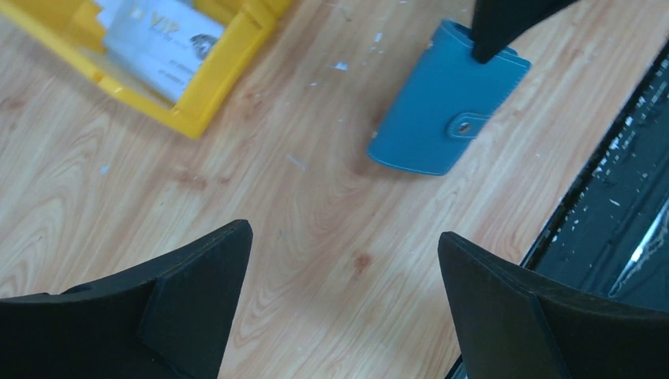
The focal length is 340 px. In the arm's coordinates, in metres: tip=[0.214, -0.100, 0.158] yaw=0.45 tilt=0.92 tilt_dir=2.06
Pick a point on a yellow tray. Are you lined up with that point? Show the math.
Yellow tray: pixel (201, 118)
Where the gripper would land, going straight down: (351, 222)
Gap right in the picture ≈ -0.119 m
Gap up in the picture ≈ 0.082 m
Picture right, in the arm's axes = (cos(yaw), sin(yaw)) = (cos(0.45), sin(0.45)) = (0.900, 0.435)
Picture up, in the arm's axes = (-sin(yaw), cos(yaw)) = (-0.435, 0.900)
Move = gap right × picture right + gap up × picture up = -0.119 × (0.900, 0.435) + 0.082 × (-0.435, 0.900) = (-0.143, 0.022) m
Goal = tip + move = (0.214, -0.100) + (-0.143, 0.022) = (0.071, -0.078) m
Distance to move = √((-0.143)² + 0.022²) = 0.145 m
Lined up (within 0.02 m)? 0.145 ≥ 0.02, so no
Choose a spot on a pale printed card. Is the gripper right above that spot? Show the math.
Pale printed card: pixel (151, 40)
Where the gripper would land, going straight down: (351, 222)
Gap right in the picture ≈ -0.177 m
Gap up in the picture ≈ 0.156 m
Picture right, in the arm's axes = (cos(yaw), sin(yaw)) = (cos(0.45), sin(0.45)) = (0.900, 0.435)
Picture up, in the arm's axes = (-sin(yaw), cos(yaw)) = (-0.435, 0.900)
Move = gap right × picture right + gap up × picture up = -0.177 × (0.900, 0.435) + 0.156 × (-0.435, 0.900) = (-0.227, 0.063) m
Goal = tip + move = (0.214, -0.100) + (-0.227, 0.063) = (-0.013, -0.037) m
Distance to move = √((-0.227)² + 0.063²) = 0.236 m
Lined up (within 0.02 m)? 0.236 ≥ 0.02, so no
